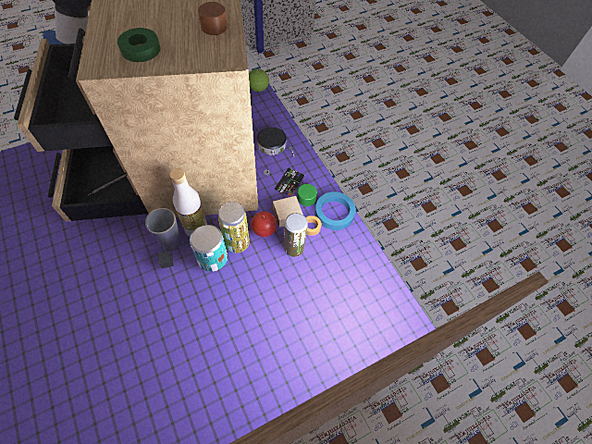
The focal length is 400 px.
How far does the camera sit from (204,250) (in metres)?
0.892

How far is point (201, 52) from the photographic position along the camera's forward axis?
71.1 centimetres

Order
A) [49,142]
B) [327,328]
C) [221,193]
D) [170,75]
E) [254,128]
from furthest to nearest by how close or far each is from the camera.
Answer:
[254,128]
[221,193]
[327,328]
[49,142]
[170,75]

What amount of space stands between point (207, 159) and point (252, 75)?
1.663ft

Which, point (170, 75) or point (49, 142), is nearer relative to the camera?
point (170, 75)

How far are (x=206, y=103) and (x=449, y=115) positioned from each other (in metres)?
2.094

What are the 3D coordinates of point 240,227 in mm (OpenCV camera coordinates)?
(-125, 12, 910)

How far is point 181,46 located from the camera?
28.20 inches

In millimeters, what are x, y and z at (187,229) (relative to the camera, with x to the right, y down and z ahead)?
(-271, 20, 998)

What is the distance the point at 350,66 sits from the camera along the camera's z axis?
2.656 m

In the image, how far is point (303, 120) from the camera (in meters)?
2.389

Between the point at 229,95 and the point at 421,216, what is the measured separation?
1.565 metres

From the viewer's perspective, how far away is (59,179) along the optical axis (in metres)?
1.000

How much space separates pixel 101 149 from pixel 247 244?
0.530 metres

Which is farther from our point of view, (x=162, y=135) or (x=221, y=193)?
(x=221, y=193)

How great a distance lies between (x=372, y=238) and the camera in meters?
1.051

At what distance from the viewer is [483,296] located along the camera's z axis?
6.136ft

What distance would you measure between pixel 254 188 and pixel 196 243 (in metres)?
0.202

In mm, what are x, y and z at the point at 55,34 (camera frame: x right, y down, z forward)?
(-623, -485, 1037)

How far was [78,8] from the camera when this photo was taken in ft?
3.171

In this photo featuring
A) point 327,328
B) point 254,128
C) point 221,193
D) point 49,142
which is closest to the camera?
point 49,142

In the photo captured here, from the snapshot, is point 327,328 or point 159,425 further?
point 327,328

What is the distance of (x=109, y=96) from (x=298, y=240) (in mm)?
481
